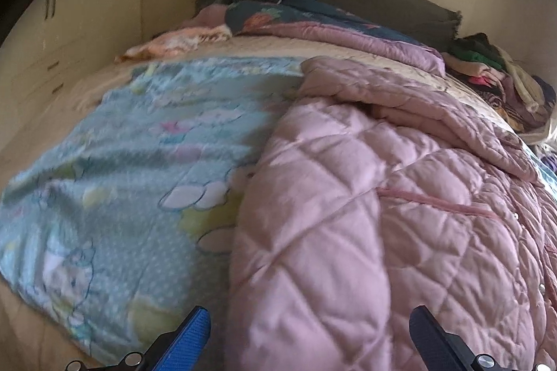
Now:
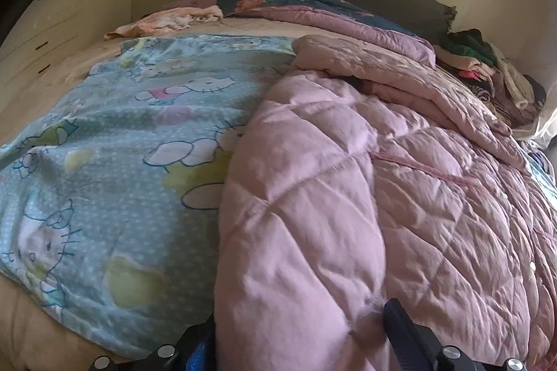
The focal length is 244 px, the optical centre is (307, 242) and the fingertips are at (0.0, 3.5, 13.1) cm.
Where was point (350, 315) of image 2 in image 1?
[350, 356]
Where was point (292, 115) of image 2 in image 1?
[298, 156]
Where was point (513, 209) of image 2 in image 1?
[523, 230]
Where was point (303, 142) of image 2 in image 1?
[307, 188]
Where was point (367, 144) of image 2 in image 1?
[374, 180]
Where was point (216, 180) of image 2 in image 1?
[228, 223]
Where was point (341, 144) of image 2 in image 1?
[346, 184]
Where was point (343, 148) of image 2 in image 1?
[347, 188]
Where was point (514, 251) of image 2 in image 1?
[521, 277]
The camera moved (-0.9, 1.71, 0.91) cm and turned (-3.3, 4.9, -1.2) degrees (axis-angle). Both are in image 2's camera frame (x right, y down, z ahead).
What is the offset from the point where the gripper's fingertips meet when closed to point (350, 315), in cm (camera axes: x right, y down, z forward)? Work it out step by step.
In image 1: (350, 356)
Lens distortion: noticeable, but triangulation still works here
Corrected for the turn = (350, 356) rotated by (3.3, -4.9, 1.2) degrees = (326, 339)
Disparity in x = 326 − 350 = -24 px
Pixels from centre = 326 − 307 = 19 px
Depth = (focal length × move right − pixels from centre × move ahead) ÷ disparity = (244 × (-0.9) − 19 × 0.91) ÷ (-24) = (-219.6 − 17.29) ÷ (-24) = -236.89 ÷ (-24) = 9.9 cm
Right of the camera ≈ 1.8 cm
Down from the camera ≈ 3.1 cm
Offset = (right, down, depth) − fingertips = (1.8, 3.1, 9.9) − (0.0, 3.5, 13.1) = (1.8, -0.4, -3.2) cm
Between the fingers? maybe
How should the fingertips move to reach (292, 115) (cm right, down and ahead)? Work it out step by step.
In image 1: (298, 156)
Lens distortion: too large to triangulate
Depth ≈ 16.1 cm
Right of the camera ≈ -1.1 cm
Down from the camera ≈ -9.3 cm
Offset = (right, down, depth) − fingertips = (-1.1, -9.3, 16.1) − (0.0, 3.5, 13.1) = (-1.1, -12.8, 3.0) cm
Between the fingers? no
